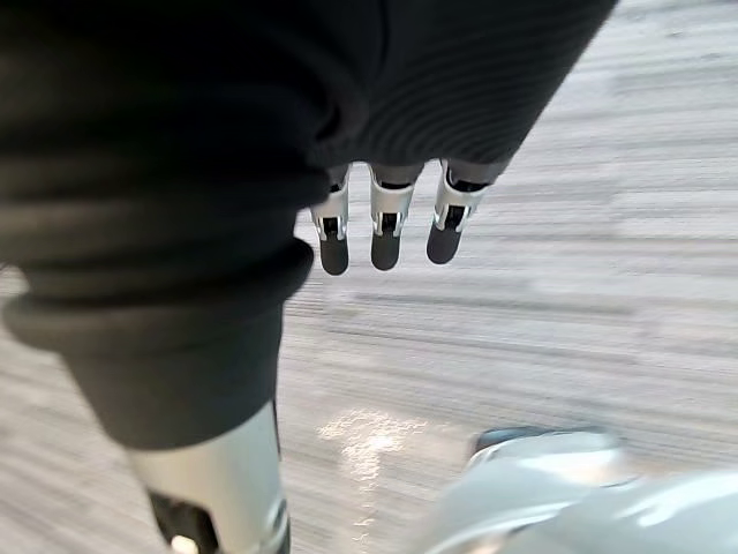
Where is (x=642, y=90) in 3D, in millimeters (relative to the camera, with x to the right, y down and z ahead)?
(447, -318, 547)

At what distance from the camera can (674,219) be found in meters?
0.493

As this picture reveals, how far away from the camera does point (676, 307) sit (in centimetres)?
46.9

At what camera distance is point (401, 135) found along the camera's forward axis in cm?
7.7

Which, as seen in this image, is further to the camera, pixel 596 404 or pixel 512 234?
pixel 512 234

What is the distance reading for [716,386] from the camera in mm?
436

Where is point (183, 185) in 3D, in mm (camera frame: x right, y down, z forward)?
(-23, -14, 45)

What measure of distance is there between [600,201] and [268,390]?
0.620 metres

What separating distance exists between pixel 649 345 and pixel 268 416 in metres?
0.573

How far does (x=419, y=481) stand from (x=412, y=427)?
0.076 metres

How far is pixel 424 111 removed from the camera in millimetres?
70

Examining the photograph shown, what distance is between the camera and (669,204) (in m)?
0.499

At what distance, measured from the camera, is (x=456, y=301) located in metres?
0.568

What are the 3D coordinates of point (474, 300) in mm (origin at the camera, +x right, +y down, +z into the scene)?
(183, 15, 559)

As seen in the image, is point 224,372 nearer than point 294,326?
Yes

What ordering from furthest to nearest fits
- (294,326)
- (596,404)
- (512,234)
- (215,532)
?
(294,326) > (512,234) > (596,404) > (215,532)

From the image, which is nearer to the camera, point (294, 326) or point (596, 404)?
point (596, 404)

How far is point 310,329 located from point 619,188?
1.790 feet

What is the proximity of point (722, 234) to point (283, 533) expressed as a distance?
0.658 metres

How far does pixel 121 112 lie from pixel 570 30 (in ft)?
0.234

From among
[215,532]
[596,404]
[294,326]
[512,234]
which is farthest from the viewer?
[294,326]

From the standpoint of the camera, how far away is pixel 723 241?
0.468 m

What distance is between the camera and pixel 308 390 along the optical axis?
2.029 ft
